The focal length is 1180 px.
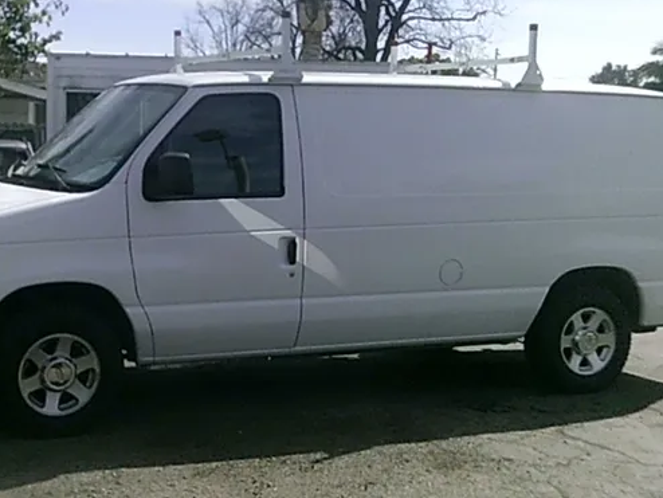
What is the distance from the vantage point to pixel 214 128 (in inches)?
285

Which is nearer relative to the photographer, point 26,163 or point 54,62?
point 26,163

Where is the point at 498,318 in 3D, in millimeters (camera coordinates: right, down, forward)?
(1135, 476, 8087)

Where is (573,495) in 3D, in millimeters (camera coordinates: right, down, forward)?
(1273, 1300, 6248)

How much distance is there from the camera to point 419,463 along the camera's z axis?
263 inches

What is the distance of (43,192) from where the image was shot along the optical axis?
692 centimetres

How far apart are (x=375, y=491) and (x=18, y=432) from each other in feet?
7.02

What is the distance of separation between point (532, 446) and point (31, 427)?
298 cm

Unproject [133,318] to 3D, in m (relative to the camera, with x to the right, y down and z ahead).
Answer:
(-1.17, 0.41, 6.91)

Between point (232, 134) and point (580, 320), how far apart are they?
2894 mm

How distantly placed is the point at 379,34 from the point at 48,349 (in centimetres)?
2911

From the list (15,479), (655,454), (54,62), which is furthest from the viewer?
(54,62)

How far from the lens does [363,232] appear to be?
7.53 metres

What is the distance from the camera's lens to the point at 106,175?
6.88 metres

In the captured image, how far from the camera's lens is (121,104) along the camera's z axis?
760 centimetres

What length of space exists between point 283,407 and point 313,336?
66 centimetres

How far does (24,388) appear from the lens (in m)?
6.69

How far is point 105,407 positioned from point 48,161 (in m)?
1.66

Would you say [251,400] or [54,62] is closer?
[251,400]

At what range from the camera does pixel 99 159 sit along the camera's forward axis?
23.4ft

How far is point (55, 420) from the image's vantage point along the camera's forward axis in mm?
6784

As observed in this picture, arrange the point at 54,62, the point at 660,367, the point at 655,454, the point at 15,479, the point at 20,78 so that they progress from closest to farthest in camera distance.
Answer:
the point at 15,479
the point at 655,454
the point at 660,367
the point at 54,62
the point at 20,78

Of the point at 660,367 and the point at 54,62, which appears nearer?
the point at 660,367
